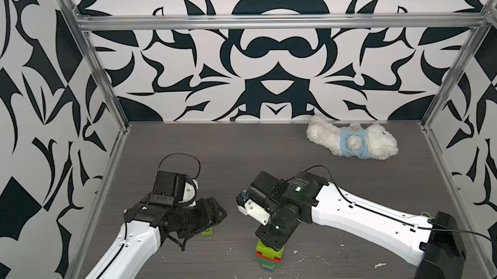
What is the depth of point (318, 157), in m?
1.122
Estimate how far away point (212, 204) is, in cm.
75.8
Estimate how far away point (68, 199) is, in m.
0.939
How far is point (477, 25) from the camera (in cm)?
95.7
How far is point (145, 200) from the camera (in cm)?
65.8
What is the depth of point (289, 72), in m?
1.113
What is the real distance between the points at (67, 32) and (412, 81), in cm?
112.7
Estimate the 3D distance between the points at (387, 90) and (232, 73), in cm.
56.2
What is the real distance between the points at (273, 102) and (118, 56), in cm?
54.9
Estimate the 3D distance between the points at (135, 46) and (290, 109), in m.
0.576
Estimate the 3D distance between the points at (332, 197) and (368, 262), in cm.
45.2
